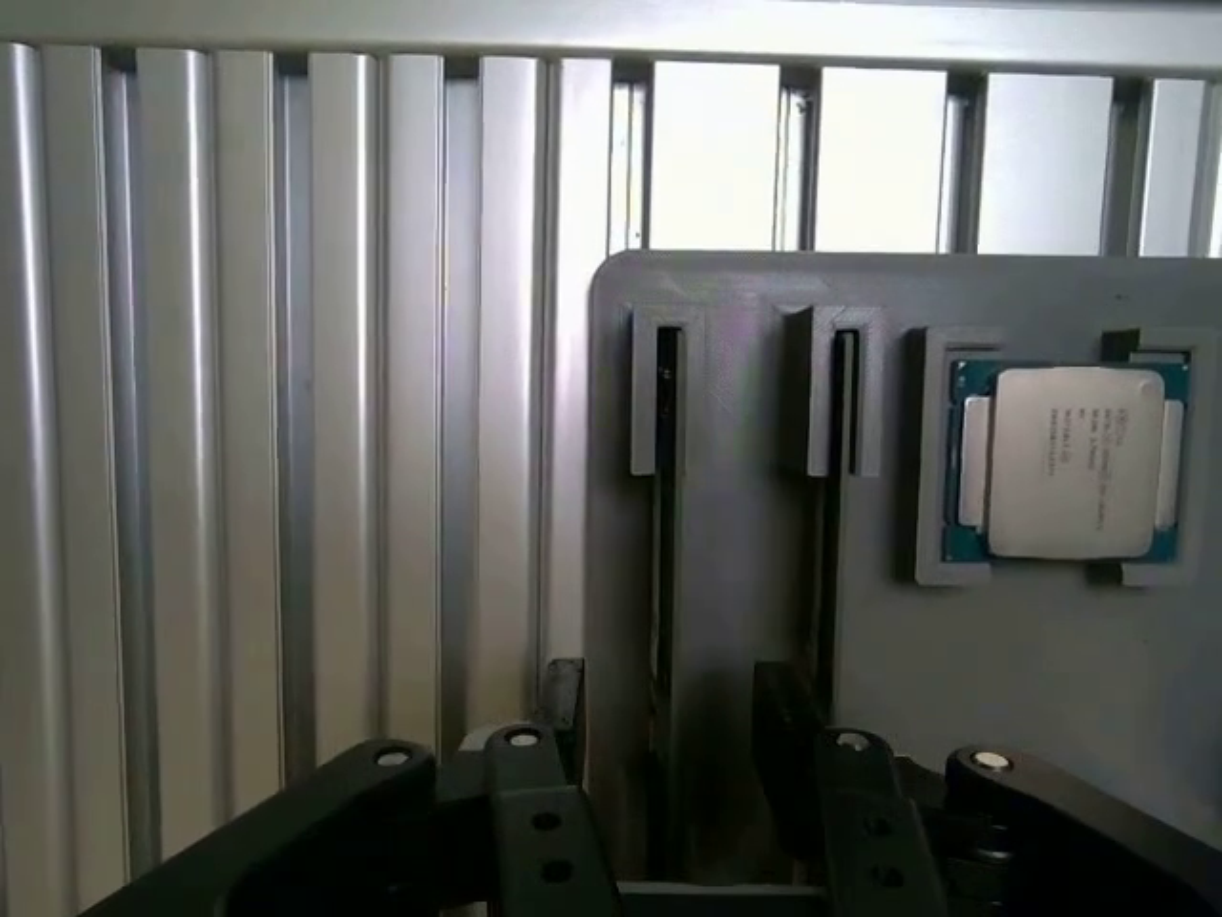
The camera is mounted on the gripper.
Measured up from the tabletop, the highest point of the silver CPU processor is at 2.2 cm.
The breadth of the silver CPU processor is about 4.9 cm.
